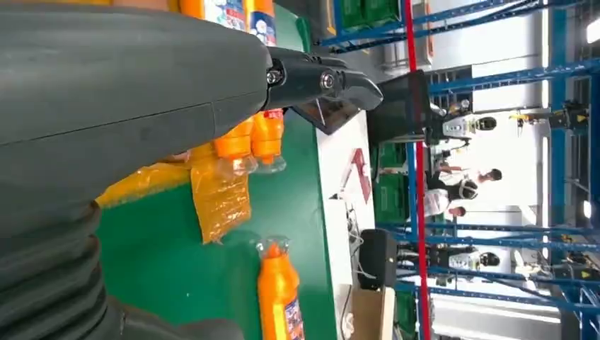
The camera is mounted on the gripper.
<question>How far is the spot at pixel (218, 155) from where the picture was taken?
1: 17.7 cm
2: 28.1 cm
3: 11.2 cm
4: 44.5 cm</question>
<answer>4</answer>
